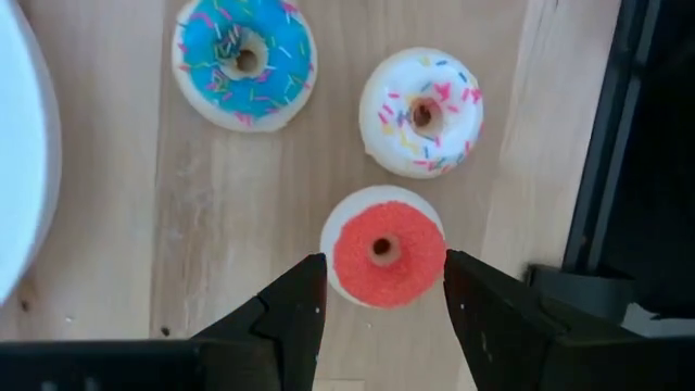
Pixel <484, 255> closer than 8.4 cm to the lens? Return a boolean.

false

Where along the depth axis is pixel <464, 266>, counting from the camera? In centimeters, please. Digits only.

9.1

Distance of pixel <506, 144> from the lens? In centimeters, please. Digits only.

16.9

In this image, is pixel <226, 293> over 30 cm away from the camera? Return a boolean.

false

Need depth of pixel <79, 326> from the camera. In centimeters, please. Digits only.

15.0

